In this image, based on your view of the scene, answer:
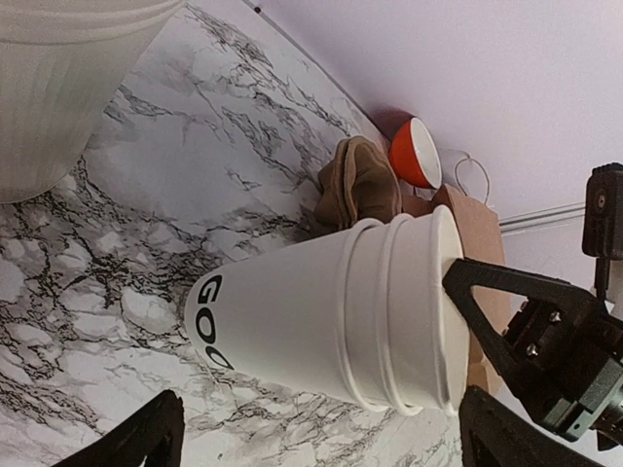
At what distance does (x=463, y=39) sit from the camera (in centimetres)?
34.8

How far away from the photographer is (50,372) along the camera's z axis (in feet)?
0.410

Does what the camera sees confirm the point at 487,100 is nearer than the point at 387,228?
No

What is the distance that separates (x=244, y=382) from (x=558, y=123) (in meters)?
0.606

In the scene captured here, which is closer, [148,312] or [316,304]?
[316,304]

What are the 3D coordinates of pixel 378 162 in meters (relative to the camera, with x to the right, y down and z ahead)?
(0.064, -0.082, 0.340)

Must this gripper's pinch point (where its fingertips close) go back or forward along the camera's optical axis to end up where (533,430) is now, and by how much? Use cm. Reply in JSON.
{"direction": "back", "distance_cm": 3.3}

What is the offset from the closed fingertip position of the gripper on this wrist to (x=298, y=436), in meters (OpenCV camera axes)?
(-0.018, 0.118, 0.159)

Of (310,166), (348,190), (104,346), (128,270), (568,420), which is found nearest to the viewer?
(568,420)

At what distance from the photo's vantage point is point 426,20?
13.15 inches

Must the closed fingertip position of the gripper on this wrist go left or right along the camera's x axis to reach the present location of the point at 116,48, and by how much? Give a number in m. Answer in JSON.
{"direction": "left", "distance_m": 0.055}

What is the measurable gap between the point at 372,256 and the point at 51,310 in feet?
0.547

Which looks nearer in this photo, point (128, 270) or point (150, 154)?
point (128, 270)

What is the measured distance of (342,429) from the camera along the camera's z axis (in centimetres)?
29.7

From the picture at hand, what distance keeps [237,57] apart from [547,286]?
0.310m

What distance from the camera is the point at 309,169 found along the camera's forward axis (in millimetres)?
331

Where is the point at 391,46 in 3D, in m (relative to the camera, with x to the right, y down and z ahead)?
(0.099, -0.258, 0.379)

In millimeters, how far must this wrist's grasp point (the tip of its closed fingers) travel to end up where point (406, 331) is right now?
39

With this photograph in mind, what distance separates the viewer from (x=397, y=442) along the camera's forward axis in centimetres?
37.9

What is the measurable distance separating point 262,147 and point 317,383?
0.217 meters

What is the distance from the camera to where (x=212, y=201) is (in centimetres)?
23.4

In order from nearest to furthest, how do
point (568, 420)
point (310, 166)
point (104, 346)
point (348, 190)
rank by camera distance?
point (568, 420) → point (104, 346) → point (348, 190) → point (310, 166)

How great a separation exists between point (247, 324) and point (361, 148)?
0.231 meters

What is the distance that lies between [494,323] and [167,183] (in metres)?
0.443

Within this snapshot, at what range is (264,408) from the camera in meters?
0.232

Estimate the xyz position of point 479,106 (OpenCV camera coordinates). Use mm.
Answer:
(258, -213, 453)

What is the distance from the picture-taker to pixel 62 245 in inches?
5.71
